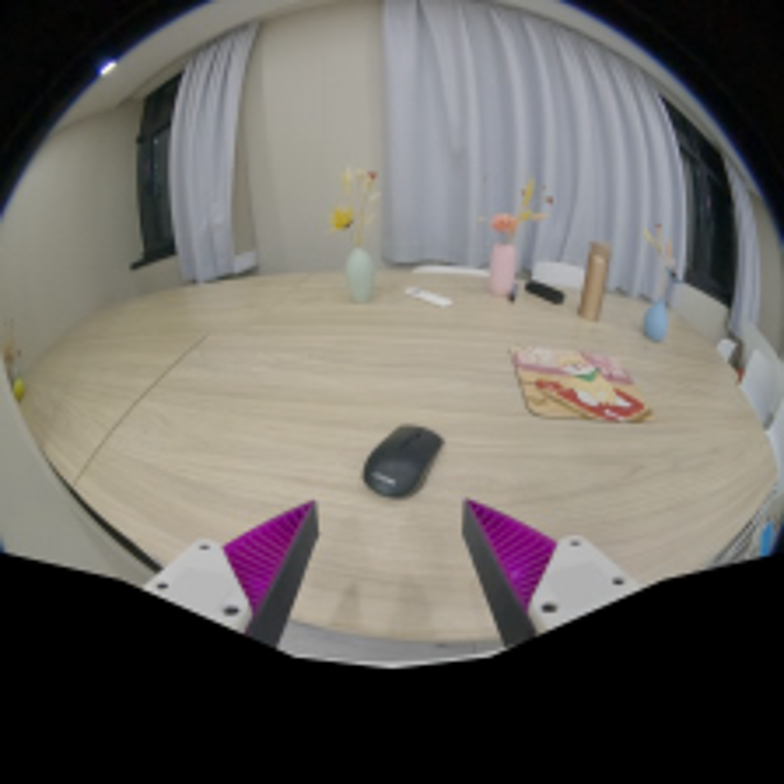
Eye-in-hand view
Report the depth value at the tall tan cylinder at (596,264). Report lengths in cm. 59.2
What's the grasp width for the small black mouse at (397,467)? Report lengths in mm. 55
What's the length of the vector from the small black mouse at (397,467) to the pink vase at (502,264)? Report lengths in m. 0.656
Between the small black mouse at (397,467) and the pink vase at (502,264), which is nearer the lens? small black mouse
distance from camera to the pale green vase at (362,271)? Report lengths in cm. 67.5
